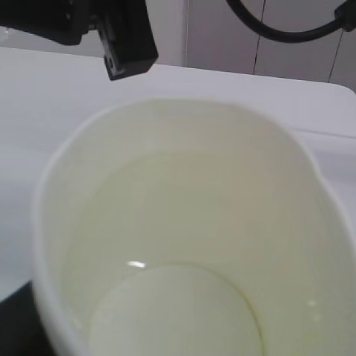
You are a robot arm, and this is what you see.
need distance the spot at pixel (311, 24) to the spot at pixel (1, 82)
A: 1.61 m
B: 3.19 m
C: 12.49 m
D: 6.31 m
A
Looking at this photo, would you say the spot at pixel (229, 38) is nearer to the camera than the spot at pixel (1, 82)?
A: No
B: Yes
A
What's the as-the-crow-flies distance from the spot at pixel (307, 53) to the spot at pixel (171, 58)?
A: 0.67 m
B: 0.36 m
C: 1.25 m
D: 2.34 m
A
